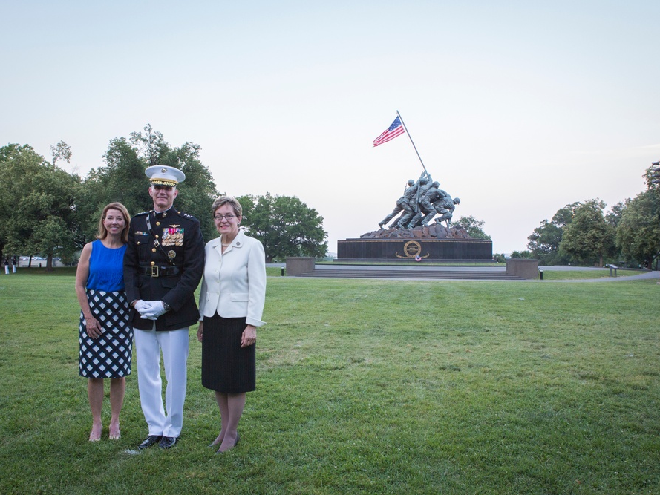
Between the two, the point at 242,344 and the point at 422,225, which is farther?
the point at 422,225

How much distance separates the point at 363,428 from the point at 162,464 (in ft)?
5.52

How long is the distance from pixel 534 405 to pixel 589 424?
0.58 meters

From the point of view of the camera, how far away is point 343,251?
120 feet

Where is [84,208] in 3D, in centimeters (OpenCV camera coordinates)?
(-1942, -311, 3845)

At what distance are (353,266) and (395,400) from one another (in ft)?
83.1

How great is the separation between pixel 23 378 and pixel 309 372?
11.3 ft

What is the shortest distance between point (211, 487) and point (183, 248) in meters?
1.88

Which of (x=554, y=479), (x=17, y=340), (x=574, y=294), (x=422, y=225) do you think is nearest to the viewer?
(x=554, y=479)

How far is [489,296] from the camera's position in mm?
14670

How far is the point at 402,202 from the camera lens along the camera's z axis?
39.6 meters

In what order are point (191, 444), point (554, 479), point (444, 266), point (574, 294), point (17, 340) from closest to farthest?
point (554, 479), point (191, 444), point (17, 340), point (574, 294), point (444, 266)

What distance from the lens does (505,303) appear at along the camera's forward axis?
13186 millimetres

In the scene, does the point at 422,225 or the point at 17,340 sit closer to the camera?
the point at 17,340

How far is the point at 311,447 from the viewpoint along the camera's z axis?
3.93m

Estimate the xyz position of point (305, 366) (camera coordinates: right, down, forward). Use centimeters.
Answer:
(-33, 160, 654)

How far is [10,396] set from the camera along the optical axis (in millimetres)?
5134

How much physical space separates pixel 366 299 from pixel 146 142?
31330mm

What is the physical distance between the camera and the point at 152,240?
4087 mm

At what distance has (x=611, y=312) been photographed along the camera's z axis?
38.2ft

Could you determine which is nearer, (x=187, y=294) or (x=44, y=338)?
(x=187, y=294)

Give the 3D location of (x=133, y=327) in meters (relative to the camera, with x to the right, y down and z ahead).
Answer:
(-1.70, 0.69, 4.19)

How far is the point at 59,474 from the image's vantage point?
3.48m
